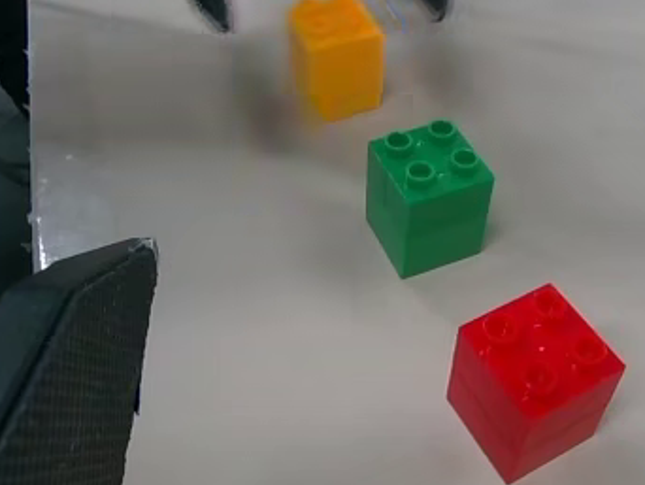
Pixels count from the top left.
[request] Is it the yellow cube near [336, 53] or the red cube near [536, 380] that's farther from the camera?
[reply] The yellow cube.
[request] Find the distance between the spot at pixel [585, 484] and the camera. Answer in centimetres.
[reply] 19.6 cm.
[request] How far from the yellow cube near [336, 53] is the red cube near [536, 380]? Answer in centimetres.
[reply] 14.1 cm.
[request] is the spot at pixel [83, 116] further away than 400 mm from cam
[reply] Nope.
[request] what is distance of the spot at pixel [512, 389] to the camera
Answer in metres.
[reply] 0.176 m.
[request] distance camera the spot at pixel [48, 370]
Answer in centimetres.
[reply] 6.9 cm.
